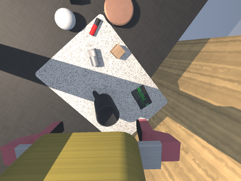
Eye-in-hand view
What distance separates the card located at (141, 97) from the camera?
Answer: Depth: 50.7 centimeters.
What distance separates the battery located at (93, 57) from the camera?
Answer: Depth: 40.2 centimeters.
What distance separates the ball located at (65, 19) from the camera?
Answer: Depth: 33.6 centimeters.
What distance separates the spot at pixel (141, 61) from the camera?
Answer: Depth: 46.9 centimeters.
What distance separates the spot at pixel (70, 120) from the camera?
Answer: Depth: 46.7 centimeters.
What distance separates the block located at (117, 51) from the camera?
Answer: Depth: 40.8 centimeters.
